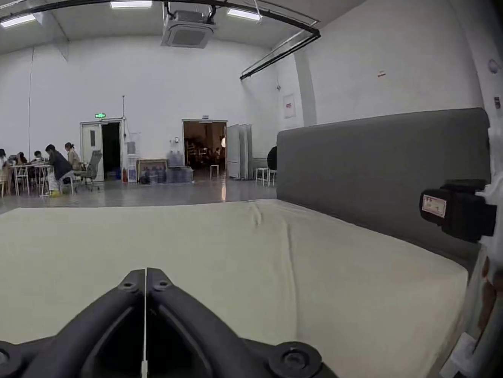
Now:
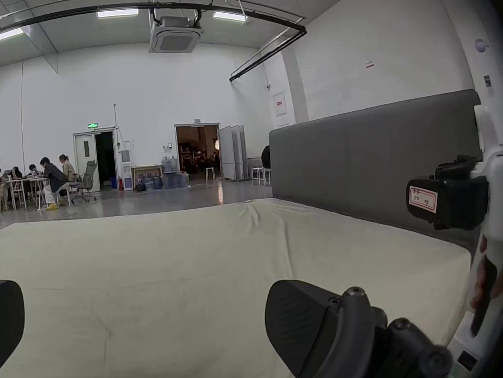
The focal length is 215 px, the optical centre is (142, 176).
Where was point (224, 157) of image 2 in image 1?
[230, 155]
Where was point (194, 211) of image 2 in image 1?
[198, 206]
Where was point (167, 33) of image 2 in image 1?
[180, 27]
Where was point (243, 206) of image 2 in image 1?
[246, 205]
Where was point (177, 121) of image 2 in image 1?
[185, 116]
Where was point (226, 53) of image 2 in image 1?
[239, 50]
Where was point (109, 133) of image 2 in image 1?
[116, 123]
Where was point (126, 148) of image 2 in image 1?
[133, 140]
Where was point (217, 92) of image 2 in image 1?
[227, 90]
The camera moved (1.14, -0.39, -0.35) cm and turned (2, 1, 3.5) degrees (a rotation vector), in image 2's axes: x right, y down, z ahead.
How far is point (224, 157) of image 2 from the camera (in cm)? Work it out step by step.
Match in image 1: (230, 155)
Lens distortion: too large to triangulate
Depth ≈ 698.1 cm
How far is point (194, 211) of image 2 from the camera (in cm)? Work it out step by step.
Match in image 1: (198, 206)
Lens distortion: small
With the camera's turn undone = (198, 206) rotated by (-2, -1, -3.5) degrees = (196, 210)
Shift in x = 196 − 194 = 2 px, too small to triangulate
Depth ≈ 135.5 cm
